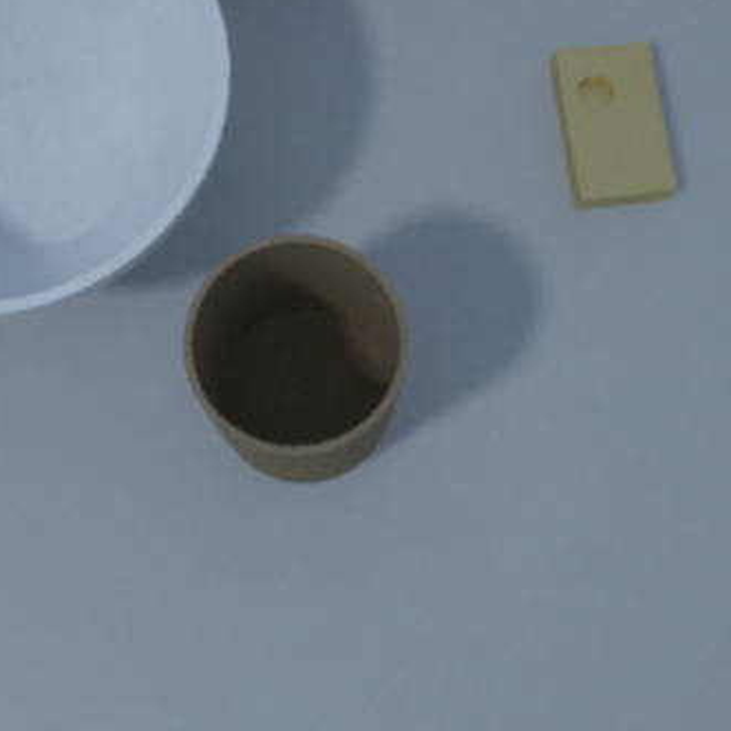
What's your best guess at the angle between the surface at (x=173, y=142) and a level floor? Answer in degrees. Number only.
56
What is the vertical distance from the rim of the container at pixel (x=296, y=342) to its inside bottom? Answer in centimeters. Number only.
8
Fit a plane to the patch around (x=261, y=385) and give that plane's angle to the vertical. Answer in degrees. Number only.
90
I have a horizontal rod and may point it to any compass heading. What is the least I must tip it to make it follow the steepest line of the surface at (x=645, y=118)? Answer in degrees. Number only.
0
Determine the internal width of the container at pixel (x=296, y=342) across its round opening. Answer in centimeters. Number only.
6
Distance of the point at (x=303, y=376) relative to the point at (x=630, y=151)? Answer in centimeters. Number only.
16
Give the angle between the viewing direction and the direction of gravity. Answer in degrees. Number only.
11
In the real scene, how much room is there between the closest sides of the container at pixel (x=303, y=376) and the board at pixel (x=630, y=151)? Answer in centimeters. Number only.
10
